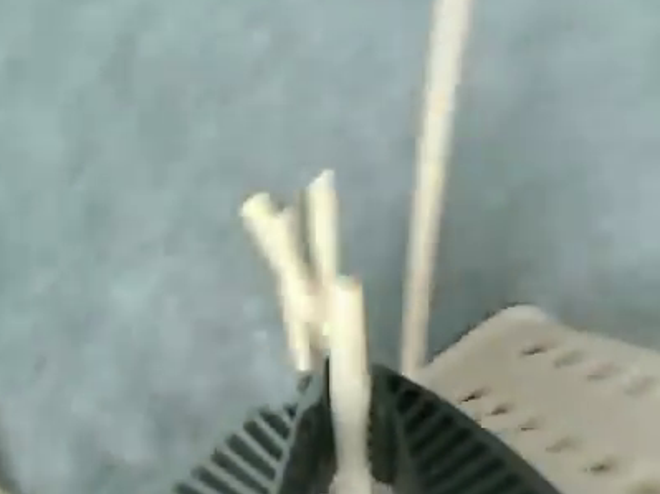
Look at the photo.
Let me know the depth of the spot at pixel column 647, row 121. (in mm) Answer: Approximately 303 mm.
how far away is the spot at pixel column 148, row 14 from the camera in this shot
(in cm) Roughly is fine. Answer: Approximately 23 cm.
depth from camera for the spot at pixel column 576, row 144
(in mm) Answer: Approximately 290 mm.
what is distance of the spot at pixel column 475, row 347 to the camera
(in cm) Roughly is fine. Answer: Approximately 26 cm.
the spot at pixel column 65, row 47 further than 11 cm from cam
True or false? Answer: True.
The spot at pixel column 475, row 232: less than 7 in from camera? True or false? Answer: False.
